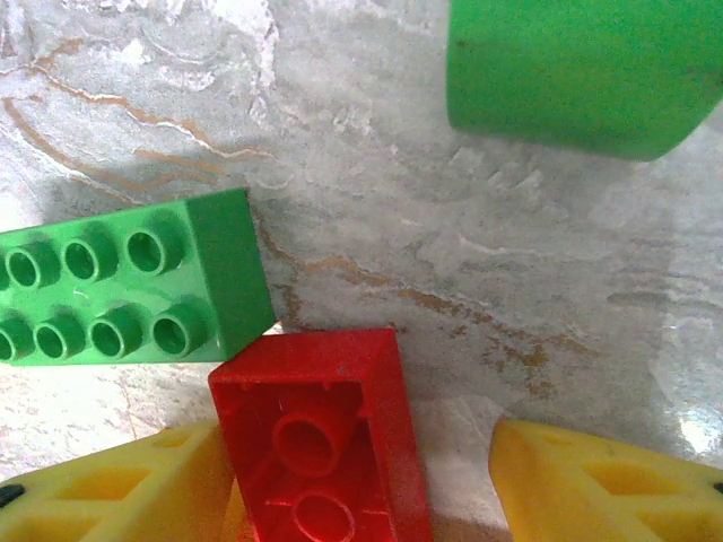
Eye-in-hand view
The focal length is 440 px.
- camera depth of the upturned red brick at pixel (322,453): 3.3 inches
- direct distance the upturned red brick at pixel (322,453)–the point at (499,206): 2.2 inches
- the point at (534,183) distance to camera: 3.0 inches
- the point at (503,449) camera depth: 3.5 inches
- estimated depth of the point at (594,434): 3.4 inches
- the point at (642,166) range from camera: 2.8 inches
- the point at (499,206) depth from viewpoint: 3.1 inches
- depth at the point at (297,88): 3.3 inches
